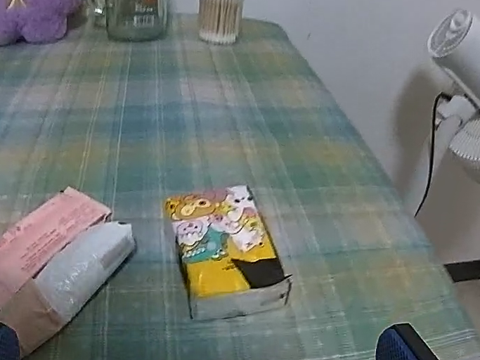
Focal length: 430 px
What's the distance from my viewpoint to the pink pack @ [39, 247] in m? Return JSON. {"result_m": 0.235}
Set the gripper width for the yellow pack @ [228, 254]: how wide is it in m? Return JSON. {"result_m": 0.051}
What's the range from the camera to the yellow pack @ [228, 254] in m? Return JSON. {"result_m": 0.215}
